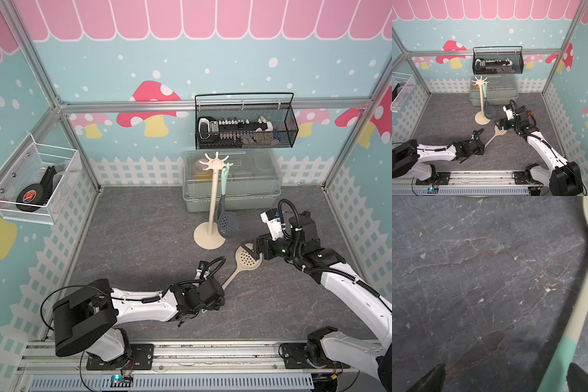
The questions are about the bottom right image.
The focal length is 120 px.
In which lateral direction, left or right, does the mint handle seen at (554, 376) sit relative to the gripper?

Right

